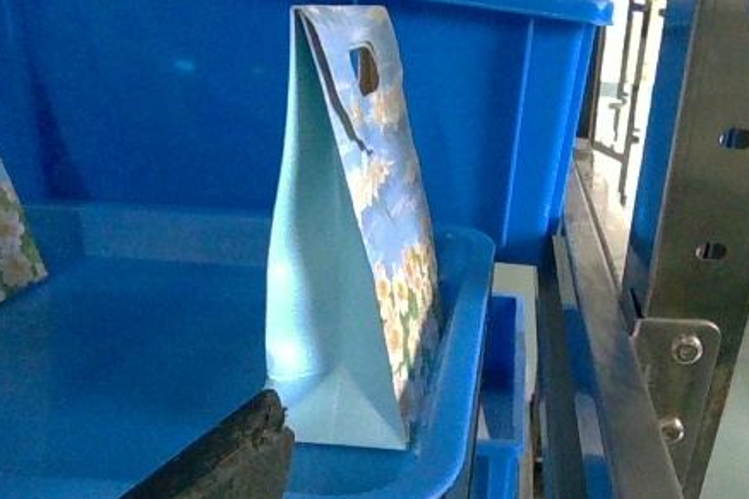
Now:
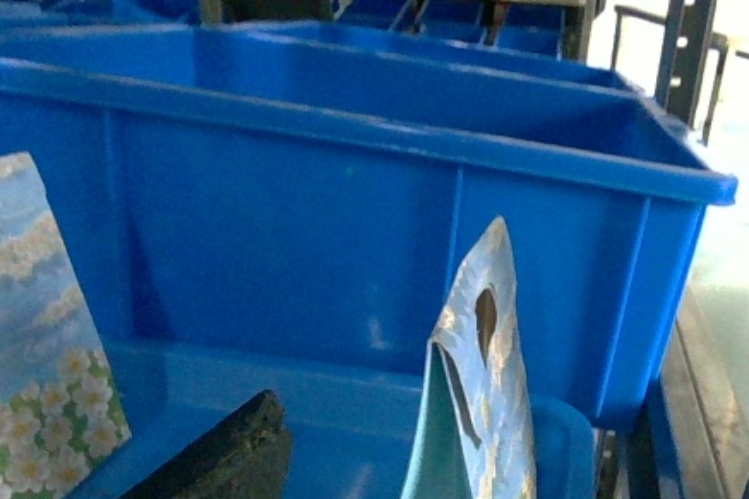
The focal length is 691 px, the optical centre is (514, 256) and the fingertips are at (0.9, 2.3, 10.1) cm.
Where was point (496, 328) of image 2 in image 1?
[379, 88]
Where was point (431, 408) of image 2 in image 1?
[298, 79]
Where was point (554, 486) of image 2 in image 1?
[457, 282]
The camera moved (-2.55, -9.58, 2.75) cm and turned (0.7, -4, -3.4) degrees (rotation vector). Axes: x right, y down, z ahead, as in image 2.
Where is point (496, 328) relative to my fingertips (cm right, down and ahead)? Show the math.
In image 1: (379, 88)
Lens distortion: small
With the camera's turn undone = (379, 88) rotated by (-0.7, 4, 3.4) degrees = (439, 92)
Shift in y = 92 - 328 = -236 px
Pixels from centre = 92 - 256 = -164 px
Depth = (focal length * move down - pixels from centre * move ahead) / shift = (691 * (-9.58) - (-164) * 2.75) / (-236) = (-6619.78 - (-451)) / (-236) = -6168.78 / (-236) = 26.1 cm
Right of the camera = (x - centre x) * depth / focal length = (496 - 514) * 26.1 / 691 = -0.7 cm
Down from the camera = (y - centre y) * depth / focal length = (328 - 256) * 26.1 / 691 = 2.7 cm
From the fingertips = (right, down, depth) - fingertips = (-0.7, 2.7, 26.1) - (0.9, 2.3, 10.1) = (-1.6, 0.4, 16.0) cm
Would closing now pinch that exact spot? no
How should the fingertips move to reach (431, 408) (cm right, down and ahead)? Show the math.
In image 1: (298, 79)
Lens distortion: small
With the camera's turn undone = (298, 79) rotated by (-0.7, 4, 3.4) degrees = (361, 80)
Shift in y = 80 - 408 = -328 px
Pixels from centre = 80 - 256 = -176 px
Depth = (focal length * move down - pixels from centre * move ahead) / shift = (691 * (-9.58) - (-176) * 2.75) / (-328) = (-6619.78 - (-484)) / (-328) = -6135.78 / (-328) = 18.7 cm
Right of the camera = (x - centre x) * depth / focal length = (431 - 514) * 18.7 / 691 = -2.2 cm
Down from the camera = (y - centre y) * depth / focal length = (408 - 256) * 18.7 / 691 = 4.1 cm
From the fingertips = (right, down, depth) - fingertips = (-2.2, 4.1, 18.7) - (0.9, 2.3, 10.1) = (-3.1, 1.8, 8.6) cm
Would closing now pinch that exact spot? no
